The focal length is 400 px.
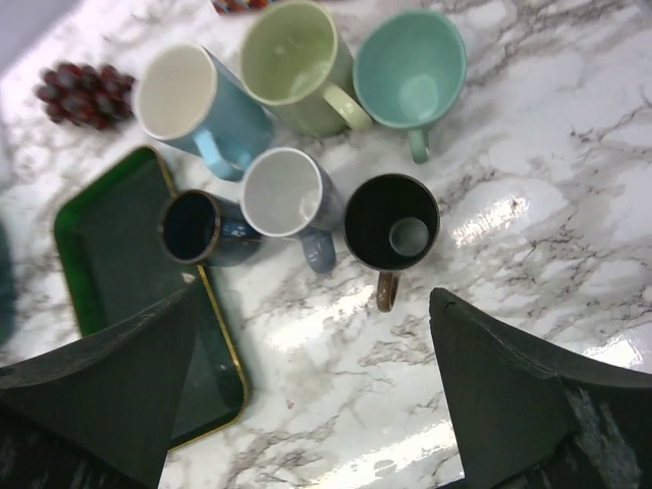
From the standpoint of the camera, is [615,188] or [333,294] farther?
[333,294]

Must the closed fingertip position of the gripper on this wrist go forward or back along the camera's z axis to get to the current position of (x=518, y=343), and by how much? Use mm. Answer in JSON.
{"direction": "back", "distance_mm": 58}

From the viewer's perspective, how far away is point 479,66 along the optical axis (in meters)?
0.35

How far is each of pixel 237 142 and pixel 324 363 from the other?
0.21 metres

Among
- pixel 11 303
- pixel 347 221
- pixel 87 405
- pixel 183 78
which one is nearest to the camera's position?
pixel 87 405

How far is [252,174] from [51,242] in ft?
1.20

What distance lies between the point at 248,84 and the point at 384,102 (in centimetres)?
11.8

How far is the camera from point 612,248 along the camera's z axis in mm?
297

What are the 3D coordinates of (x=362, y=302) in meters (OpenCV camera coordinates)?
(0.030, 0.050, 0.362)

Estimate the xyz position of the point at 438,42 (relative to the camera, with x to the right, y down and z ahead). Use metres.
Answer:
(0.087, -0.162, 0.315)

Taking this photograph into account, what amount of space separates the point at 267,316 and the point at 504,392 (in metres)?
0.33

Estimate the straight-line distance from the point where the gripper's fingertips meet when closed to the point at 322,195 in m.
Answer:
0.15

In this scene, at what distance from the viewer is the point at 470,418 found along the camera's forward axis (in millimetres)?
108

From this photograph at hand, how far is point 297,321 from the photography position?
1.253 ft

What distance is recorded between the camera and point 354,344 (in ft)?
1.18

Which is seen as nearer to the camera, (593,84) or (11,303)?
(593,84)

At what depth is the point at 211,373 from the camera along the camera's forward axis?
407mm

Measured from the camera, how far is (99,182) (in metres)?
0.47

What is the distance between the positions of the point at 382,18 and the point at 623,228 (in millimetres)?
281

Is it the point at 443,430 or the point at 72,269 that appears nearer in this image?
the point at 443,430

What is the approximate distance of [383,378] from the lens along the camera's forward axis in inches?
13.70

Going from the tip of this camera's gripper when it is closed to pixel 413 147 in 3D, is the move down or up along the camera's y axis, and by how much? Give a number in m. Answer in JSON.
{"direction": "up", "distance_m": 0.096}

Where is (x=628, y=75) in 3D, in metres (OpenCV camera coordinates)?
(0.231, -0.132, 0.305)

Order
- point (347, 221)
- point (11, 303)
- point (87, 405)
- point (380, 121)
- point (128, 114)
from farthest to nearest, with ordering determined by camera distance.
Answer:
point (11, 303), point (128, 114), point (380, 121), point (347, 221), point (87, 405)

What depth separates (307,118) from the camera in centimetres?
34.0

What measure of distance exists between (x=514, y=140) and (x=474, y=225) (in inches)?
3.08

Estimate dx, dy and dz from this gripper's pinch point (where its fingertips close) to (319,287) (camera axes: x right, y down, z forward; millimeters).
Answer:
(-3, 19, 229)
